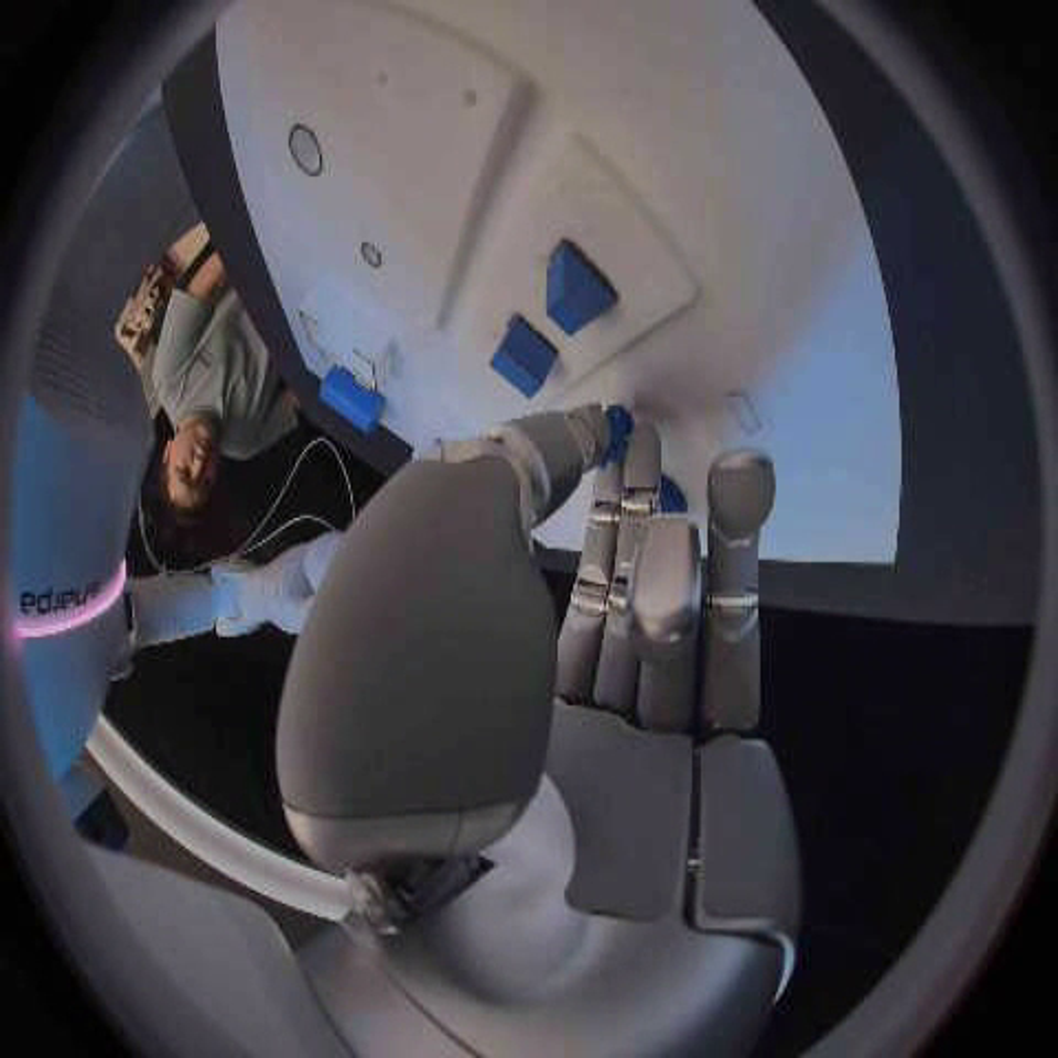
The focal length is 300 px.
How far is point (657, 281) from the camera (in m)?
0.071
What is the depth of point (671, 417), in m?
0.122
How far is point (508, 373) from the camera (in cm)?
11.0
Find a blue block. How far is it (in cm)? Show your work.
Location: (578, 292)
Opposite edges: (549, 267), (597, 316)
Span in the image = √((597 - 549)² + (316 - 267)²) = 69 px
Real span ≈ 1.9 cm
Distance = focal length · real span / span in the image = 300 · 1.9 / 69 = 8.3 cm
